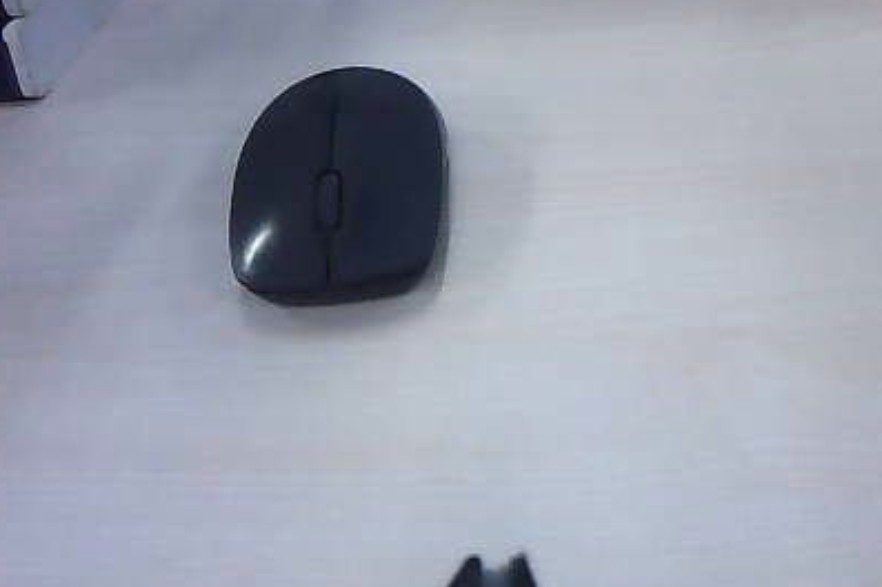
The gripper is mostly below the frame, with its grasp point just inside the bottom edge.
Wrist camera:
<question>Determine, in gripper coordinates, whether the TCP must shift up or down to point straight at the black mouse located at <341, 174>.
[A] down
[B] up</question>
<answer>A</answer>
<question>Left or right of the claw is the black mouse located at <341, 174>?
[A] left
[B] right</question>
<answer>A</answer>
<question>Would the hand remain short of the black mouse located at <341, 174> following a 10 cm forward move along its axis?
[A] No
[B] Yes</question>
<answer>B</answer>
